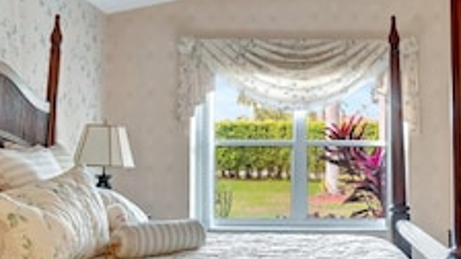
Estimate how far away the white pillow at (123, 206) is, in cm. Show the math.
Opposite edges: (97, 189), (148, 220)
Actual span ≈ 29.8 cm
Apparent span = sqrt((148 - 97)^2 + (220 - 189)^2) = 60 px
Focal length ≈ 630 px
Distance = focal length * actual span / apparent span = 630 * 29.8 / 60 = 312.9 cm
